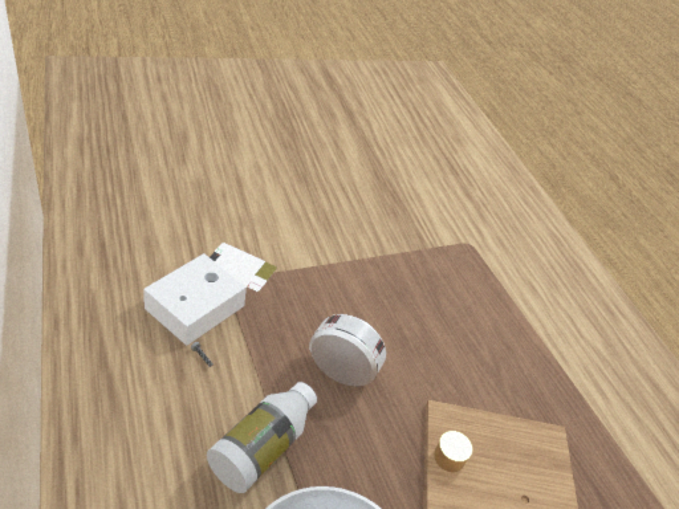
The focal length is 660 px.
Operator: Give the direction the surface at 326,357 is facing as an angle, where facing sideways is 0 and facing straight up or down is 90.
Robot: 0°
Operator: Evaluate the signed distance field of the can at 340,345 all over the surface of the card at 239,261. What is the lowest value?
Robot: 12.0 centimeters
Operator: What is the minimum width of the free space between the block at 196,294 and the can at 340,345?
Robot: 10.9 centimeters
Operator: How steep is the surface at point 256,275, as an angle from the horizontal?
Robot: 0°
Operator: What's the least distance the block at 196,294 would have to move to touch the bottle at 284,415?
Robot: 12.7 centimeters
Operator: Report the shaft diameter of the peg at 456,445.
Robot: 3.5 centimeters
